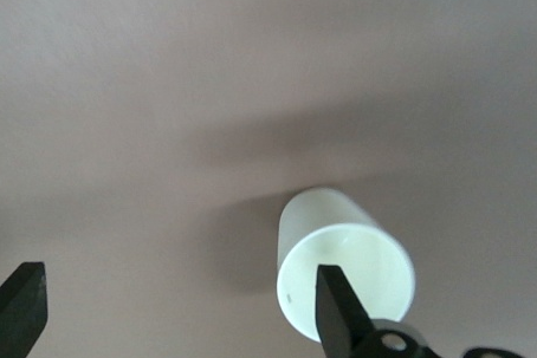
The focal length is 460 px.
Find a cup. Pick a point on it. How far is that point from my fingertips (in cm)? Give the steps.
Where the fingertips would meet: at (180, 288), depth: about 16.4 cm
Cup: at (325, 228), depth: about 25.0 cm
Forward = object depth - fingertip depth = 25.0 - 16.4 = 8.6 cm
Right of the fingertips: about 7.4 cm
Down from the fingertips: about 0.0 cm
Distance = sqrt(forward^2 + right^2 + down^2) = sqrt(8.6^2 + 7.4^2 + 0.0^2) = 11.3 cm
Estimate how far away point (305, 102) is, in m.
0.319
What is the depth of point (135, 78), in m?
0.321
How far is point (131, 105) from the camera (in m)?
0.325
